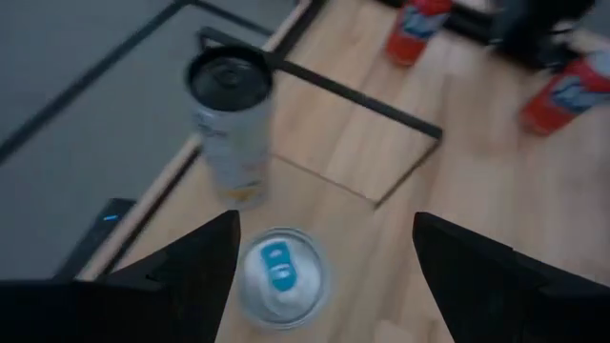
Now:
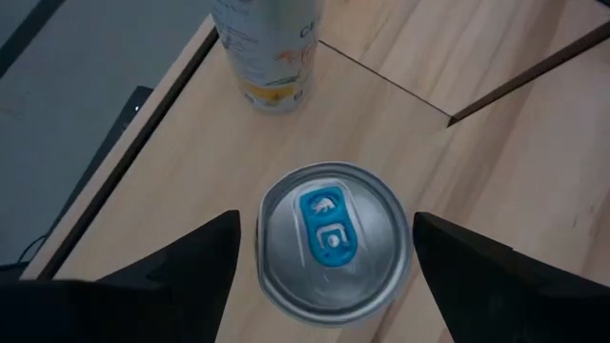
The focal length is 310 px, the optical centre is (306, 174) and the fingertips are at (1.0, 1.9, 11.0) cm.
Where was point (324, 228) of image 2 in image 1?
[276, 266]
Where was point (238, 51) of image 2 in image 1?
[217, 167]
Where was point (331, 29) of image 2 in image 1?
[282, 149]
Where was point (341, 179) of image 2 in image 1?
[287, 238]
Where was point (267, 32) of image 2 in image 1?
[236, 153]
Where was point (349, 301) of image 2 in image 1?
[292, 315]
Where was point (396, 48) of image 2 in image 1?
[332, 157]
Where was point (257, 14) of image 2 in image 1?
[230, 142]
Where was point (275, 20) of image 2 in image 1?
[242, 145]
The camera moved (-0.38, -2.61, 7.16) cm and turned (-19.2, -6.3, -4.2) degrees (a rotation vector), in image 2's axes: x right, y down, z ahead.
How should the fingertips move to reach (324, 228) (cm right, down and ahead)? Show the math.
In image 1: (276, 266)
Lens distortion: small
With the camera's turn undone = (276, 266) rotated by (19.2, 6.3, 4.2) degrees = (308, 158)
Parallax in y = 158 - 228 = -70 px
Pixels from centre = 158 - 174 = -16 px
Depth = (focal length × move down - pixels from centre × move ahead) / parallax = (310 × (-2.61) - (-16) × 7.16) / (-70) = (-809.1 - (-114.56)) / (-70) = -694.54 / (-70) = 9.9 cm
Right of the camera = (x - centre x) × depth / focal length = (324 - 306) × 9.9 / 310 = 0.6 cm
Down from the camera = (y - centre y) × depth / focal length = (228 - 174) × 9.9 / 310 = 1.7 cm
From the fingertips = (right, down, depth) - fingertips = (0.6, 1.7, 9.9) - (1.0, 1.9, 11.0) = (-0.4, -0.2, -1.1) cm
Between the fingers? yes
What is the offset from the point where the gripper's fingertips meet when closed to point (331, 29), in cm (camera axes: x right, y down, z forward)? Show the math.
In image 1: (282, 149)
Lens distortion: small
With the camera's turn undone = (282, 149) rotated by (19.2, 6.3, 4.2) degrees = (322, 37)
Parallax in x = 322 - 331 = -9 px, too small to triangulate
Depth by eye ≈ 30.5 cm
Right of the camera = (x - centre x) × depth / focal length = (331 - 306) × 30.5 / 310 = 2.5 cm
Down from the camera = (y - centre y) × depth / focal length = (29 - 174) × 30.5 / 310 = -14.3 cm
From the fingertips = (right, down, depth) - fingertips = (2.5, -14.3, 30.5) - (1.0, 1.9, 11.0) = (1.5, -16.2, 19.5) cm
Between the fingers? no
